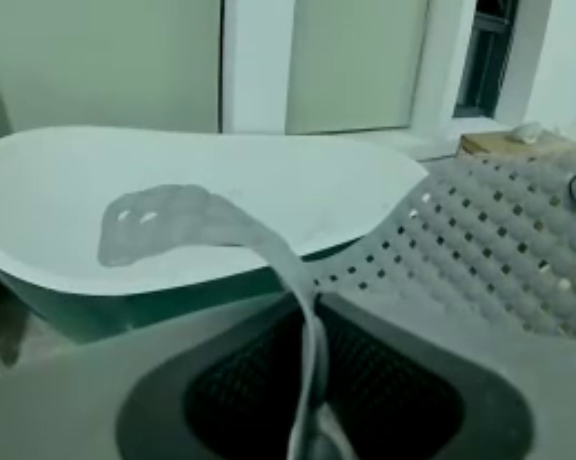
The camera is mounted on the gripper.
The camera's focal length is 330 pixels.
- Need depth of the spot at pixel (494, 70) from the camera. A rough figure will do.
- 148 centimetres.
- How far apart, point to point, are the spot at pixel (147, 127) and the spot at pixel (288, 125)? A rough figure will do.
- 51 centimetres.
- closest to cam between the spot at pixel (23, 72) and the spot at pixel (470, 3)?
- The spot at pixel (23, 72).
